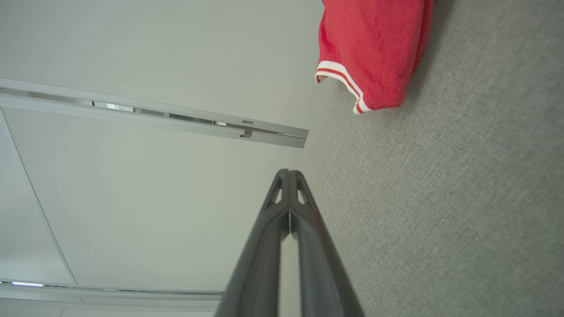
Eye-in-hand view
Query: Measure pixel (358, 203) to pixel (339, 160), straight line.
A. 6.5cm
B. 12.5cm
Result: A
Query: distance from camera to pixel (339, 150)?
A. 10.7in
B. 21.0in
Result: A
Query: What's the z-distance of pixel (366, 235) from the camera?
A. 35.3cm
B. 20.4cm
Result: B
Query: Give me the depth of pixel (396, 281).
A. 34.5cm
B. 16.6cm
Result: B
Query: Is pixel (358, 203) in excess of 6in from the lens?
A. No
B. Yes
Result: B
